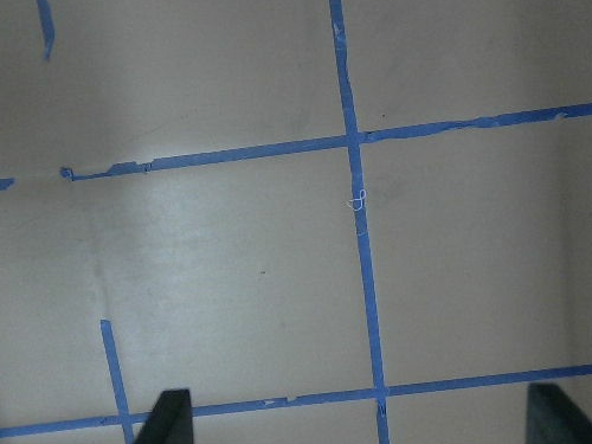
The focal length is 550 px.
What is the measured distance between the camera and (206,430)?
54.1 centimetres

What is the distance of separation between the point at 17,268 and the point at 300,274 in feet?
0.848

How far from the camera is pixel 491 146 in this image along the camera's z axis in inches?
18.39

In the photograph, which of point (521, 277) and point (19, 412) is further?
point (19, 412)

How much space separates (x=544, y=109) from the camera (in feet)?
1.502

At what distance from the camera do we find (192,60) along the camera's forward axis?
1.524 ft

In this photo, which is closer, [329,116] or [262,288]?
[329,116]

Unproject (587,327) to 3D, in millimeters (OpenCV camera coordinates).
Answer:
(267, 97, 499)

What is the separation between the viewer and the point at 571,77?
17.75 inches

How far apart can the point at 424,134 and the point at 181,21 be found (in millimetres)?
226

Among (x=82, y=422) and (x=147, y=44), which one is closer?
(x=147, y=44)

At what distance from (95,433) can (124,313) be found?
129 mm

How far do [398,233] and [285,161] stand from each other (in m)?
0.119

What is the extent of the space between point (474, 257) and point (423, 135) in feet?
0.392

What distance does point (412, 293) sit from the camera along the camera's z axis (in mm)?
500

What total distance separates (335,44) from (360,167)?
0.106 m

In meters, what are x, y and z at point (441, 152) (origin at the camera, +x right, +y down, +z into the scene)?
(0.125, -0.060, 0.471)

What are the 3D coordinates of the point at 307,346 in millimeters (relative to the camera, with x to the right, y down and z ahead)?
(11, 115, 516)

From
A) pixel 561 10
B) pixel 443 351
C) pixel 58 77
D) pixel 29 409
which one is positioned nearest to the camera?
pixel 561 10

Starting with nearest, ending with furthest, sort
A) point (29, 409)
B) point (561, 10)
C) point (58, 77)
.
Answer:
point (561, 10), point (58, 77), point (29, 409)

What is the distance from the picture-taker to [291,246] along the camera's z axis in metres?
0.496

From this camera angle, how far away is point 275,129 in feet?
1.554

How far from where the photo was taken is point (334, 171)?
47.9 cm
